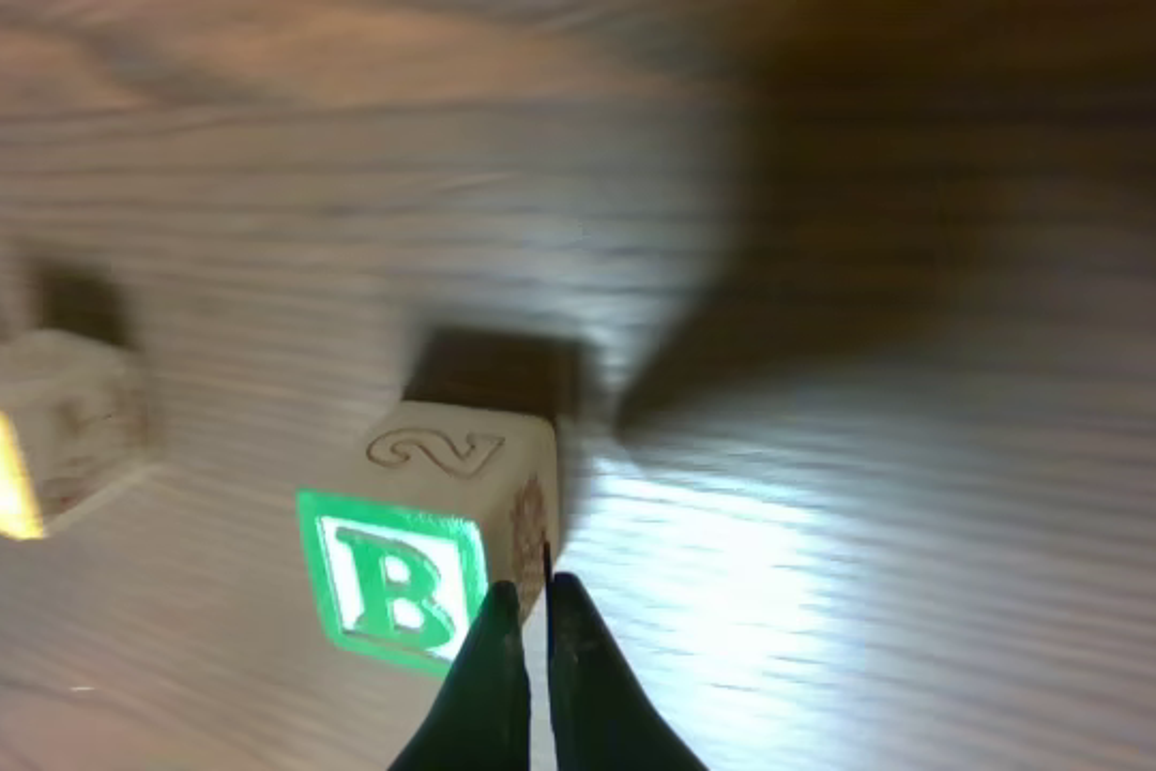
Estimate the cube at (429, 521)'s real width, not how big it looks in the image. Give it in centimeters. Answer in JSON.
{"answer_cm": 4.0}
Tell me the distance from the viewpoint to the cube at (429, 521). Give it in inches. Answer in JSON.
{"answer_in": 3.7}
